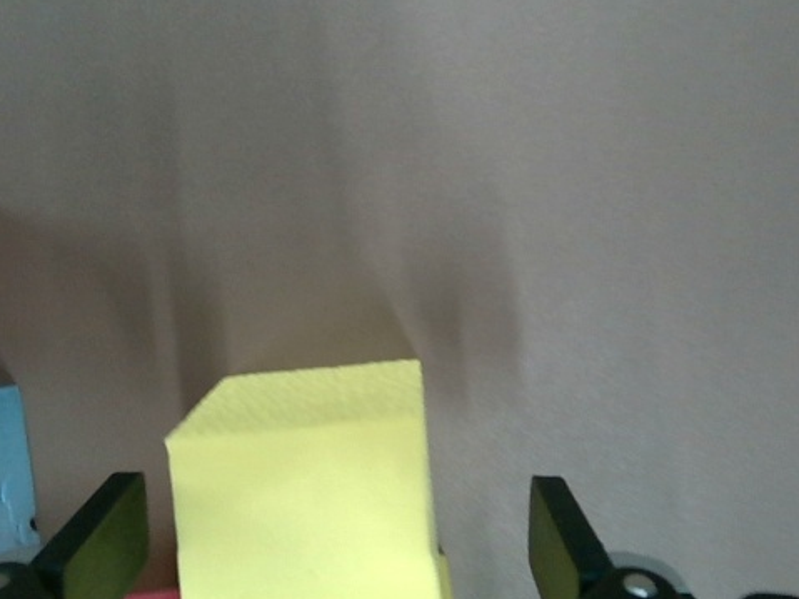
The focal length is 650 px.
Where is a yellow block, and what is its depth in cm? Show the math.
Location: (297, 468)
Edges: (177, 533), (431, 509)
Size in pixels = sqrt((431 - 177)^2 + (533 - 509)^2) = 255 px
Real size: about 5.3 cm
Distance = focal length * real size / size in pixels = 650 * 5.3 / 255 = 13.5 cm
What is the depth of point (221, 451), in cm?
13.3
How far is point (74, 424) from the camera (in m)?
0.20
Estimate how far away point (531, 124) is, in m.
0.19
